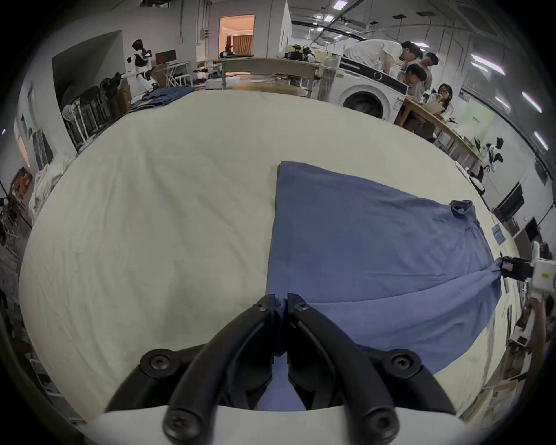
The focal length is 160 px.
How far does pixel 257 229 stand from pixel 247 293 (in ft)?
0.231

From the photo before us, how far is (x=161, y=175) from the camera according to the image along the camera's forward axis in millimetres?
214

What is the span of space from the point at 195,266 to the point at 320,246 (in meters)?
0.136

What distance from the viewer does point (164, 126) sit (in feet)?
1.031

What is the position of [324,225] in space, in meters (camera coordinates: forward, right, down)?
(0.194, 0.056, 0.003)

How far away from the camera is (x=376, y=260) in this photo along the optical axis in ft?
0.571

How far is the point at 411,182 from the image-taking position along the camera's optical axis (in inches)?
11.51

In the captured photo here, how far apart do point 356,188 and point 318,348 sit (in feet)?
0.760

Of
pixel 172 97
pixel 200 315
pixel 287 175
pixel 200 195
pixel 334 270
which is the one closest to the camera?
pixel 200 315

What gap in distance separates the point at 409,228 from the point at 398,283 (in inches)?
3.90

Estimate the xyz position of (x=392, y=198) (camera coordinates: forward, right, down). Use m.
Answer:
(0.233, 0.191, -0.042)

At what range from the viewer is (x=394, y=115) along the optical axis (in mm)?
915

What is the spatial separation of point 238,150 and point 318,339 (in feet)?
0.929

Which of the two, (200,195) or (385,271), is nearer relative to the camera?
(385,271)

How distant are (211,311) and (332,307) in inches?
4.28

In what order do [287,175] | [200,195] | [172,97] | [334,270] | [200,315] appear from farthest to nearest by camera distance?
[172,97] → [287,175] → [200,195] → [334,270] → [200,315]

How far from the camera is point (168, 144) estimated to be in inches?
10.39

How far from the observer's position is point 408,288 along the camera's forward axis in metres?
0.147

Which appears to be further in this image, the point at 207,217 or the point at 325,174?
the point at 325,174

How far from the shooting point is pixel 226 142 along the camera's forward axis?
27.6 centimetres

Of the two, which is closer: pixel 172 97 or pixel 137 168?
pixel 137 168

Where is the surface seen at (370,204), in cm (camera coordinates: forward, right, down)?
(22.1, 13.8, -2.8)

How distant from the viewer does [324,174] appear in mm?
243
